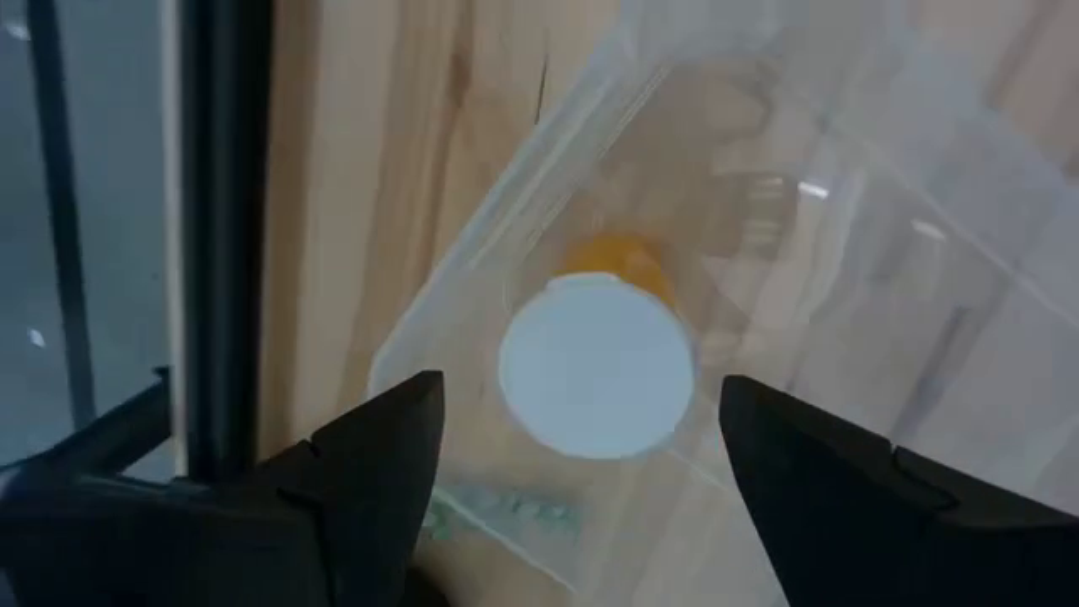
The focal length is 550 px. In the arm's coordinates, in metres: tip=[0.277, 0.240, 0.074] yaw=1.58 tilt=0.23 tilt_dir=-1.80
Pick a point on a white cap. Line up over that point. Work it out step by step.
White cap: pixel (594, 353)
Where the gripper would land: (600, 383)
Error right in the picture ≈ -0.001 m
Error up in the picture ≈ 0.007 m
Picture right, in the arm's axes = (cos(yaw), sin(yaw)) = (cos(1.58), sin(1.58)) = (-0.009, 1.000)
Picture up, in the arm's axes = (-sin(yaw), cos(yaw)) = (-1.000, -0.009)
Move = error right × picture right + error up × picture up = -0.001 × (-0.009, 1.000) + 0.007 × (-1.000, -0.009) = (-0.007, -0.001) m
Target = tip + move = (0.277, 0.240) + (-0.007, -0.001) = (0.270, 0.239) m
Distance to move = √((-0.007)² + (-0.001)²) = 0.007 m
Lined up before moving (within 0.02 m)? 0.007 < 0.02, so yes
